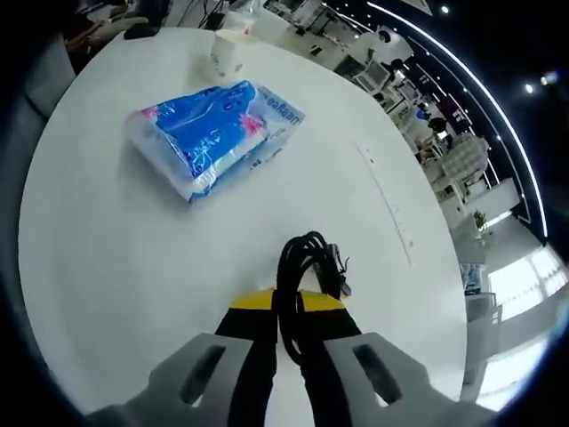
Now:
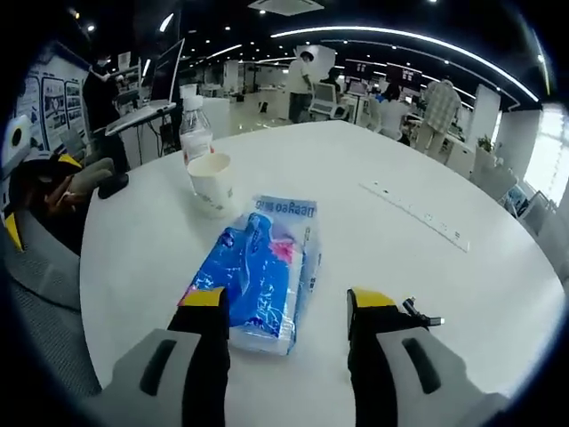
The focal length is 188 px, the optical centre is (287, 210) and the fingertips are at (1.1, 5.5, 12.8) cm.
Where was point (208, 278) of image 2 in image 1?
[172, 108]
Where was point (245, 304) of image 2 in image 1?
[187, 133]
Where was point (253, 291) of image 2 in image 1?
[201, 130]
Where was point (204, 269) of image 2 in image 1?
[174, 102]
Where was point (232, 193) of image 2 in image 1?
[240, 70]
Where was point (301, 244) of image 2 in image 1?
[269, 133]
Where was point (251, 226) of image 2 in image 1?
[236, 86]
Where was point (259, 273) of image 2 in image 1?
[216, 123]
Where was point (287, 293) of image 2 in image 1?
[229, 152]
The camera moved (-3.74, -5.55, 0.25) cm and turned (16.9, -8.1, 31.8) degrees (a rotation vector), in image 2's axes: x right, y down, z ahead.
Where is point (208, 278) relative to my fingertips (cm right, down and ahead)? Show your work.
Match in image 1: (172, 108)
Lens distortion: too large to triangulate
Estimated depth ~ 16.8 cm
Right of the camera ~ -7.9 cm
Down from the camera ~ 6.8 cm
From the fingertips = (right, down, depth) - fingertips = (-7.9, 6.8, 16.8) - (1.1, 5.5, 12.8) = (-9.0, 1.3, 4.0) cm
Is that point where the fingertips would close? no
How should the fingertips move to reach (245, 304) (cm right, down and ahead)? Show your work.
Match in image 1: (187, 133)
Lens distortion: too large to triangulate
Estimated depth ~ 14.3 cm
Right of the camera ~ -3.6 cm
Down from the camera ~ 8.0 cm
From the fingertips = (right, down, depth) - fingertips = (-3.6, 8.0, 14.3) - (1.1, 5.5, 12.8) = (-4.7, 2.5, 1.5) cm
Is that point where the fingertips would close? no
